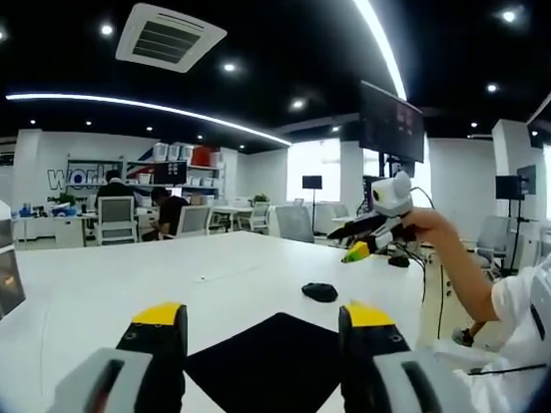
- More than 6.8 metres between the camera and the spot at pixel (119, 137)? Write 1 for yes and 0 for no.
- 0
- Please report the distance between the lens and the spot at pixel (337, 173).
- about 5.42 metres
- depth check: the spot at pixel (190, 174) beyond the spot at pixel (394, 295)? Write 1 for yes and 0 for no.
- 1
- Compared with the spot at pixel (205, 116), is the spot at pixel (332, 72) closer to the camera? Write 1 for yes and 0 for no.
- 1
